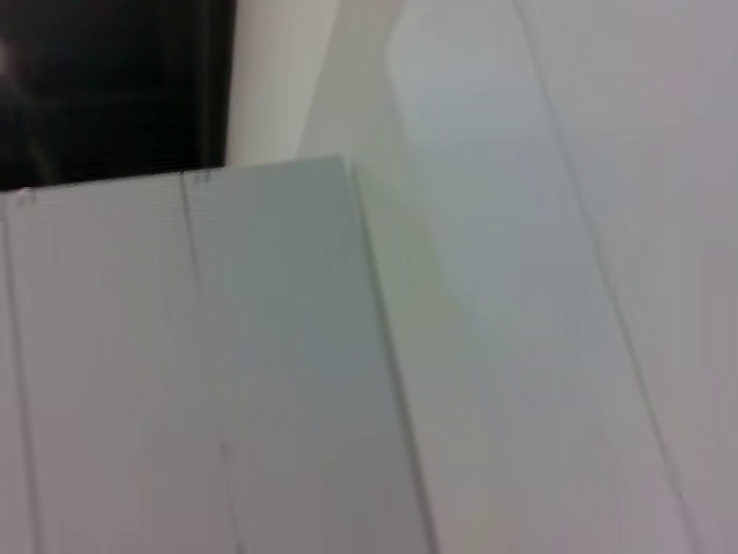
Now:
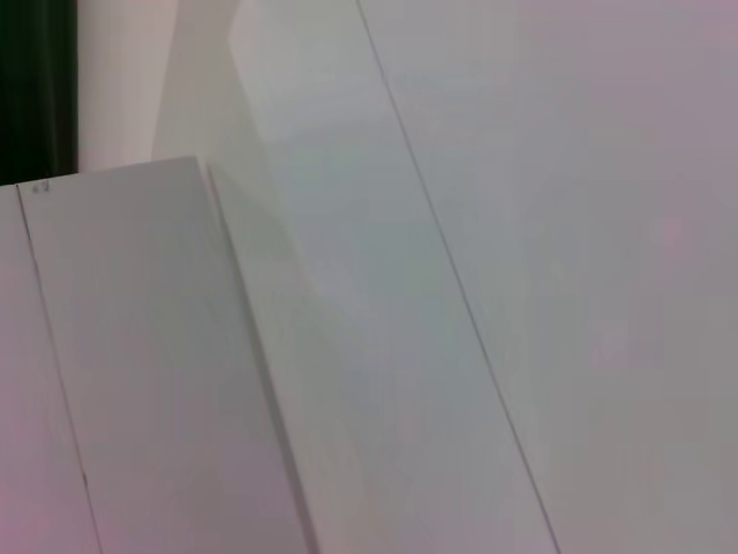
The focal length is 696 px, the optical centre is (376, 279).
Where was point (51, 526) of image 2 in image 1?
[188, 491]
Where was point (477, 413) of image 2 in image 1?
[620, 430]
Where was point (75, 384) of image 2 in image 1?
[219, 362]
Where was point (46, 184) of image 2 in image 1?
[207, 174]
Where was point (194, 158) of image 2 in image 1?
[341, 157]
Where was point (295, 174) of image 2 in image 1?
[444, 178]
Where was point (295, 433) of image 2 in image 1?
[418, 431]
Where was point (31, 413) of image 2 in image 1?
[179, 385]
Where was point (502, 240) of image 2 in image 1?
[664, 256]
